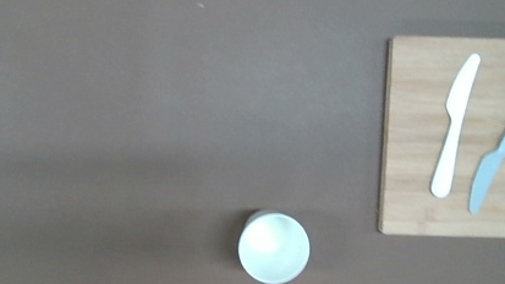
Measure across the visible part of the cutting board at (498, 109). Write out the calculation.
Physical size ≈ 23.9 cm
Endpoints: (495, 237), (500, 40)
Size in pixels = √((500 − 495)² + (237 − 40)²) = 197 px
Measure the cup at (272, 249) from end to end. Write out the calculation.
Physical size ≈ 8.0 cm
Endpoints: (258, 279), (289, 217)
Size in pixels = √((289 − 258)² + (279 − 217)²) = 69 px
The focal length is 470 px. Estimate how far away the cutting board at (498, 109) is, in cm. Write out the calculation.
Depth = focal length × physical size ÷ size in pixels = 470 × 23.9 ÷ 197 = 57.0 cm
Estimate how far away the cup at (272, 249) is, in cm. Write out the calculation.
Depth = focal length × physical size ÷ size in pixels = 470 × 8.0 ÷ 69 = 54.5 cm
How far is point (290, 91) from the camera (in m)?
0.579
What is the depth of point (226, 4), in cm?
56.9
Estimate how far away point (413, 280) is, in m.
0.599
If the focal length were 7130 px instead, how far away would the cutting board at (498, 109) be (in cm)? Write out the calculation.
Depth = focal length × physical size ÷ size in pixels = 7130 × 23.9 ÷ 197 = 865.0 cm
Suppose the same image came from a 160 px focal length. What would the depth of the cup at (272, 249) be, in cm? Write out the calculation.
Depth = focal length × physical size ÷ size in pixels = 160 × 8.0 ÷ 69 = 18.6 cm
